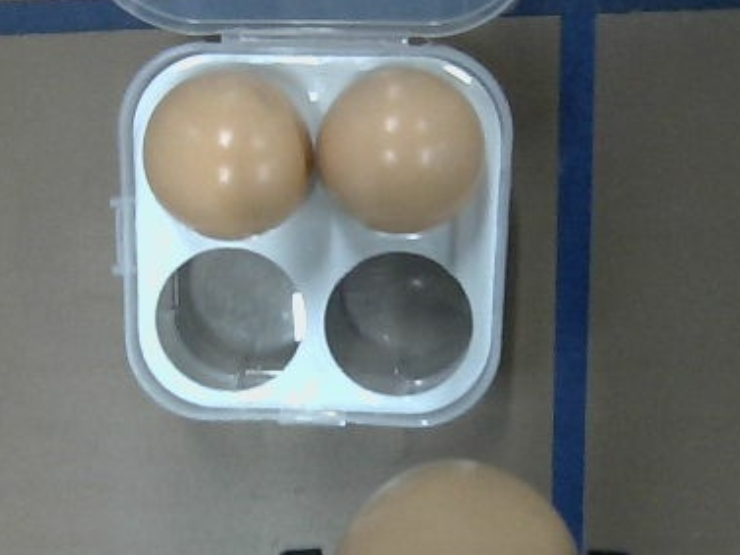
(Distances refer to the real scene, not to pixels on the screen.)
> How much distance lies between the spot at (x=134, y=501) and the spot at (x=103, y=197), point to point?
Straight line: 9.8 cm.
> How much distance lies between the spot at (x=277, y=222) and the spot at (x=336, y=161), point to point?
Straight line: 2.2 cm.
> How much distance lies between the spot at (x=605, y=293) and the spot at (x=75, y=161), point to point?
Straight line: 16.4 cm.
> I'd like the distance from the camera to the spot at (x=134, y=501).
Looks like 29.0 cm.
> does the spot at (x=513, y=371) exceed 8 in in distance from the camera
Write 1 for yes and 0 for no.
1
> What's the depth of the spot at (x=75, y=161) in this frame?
It's about 27.4 cm away.
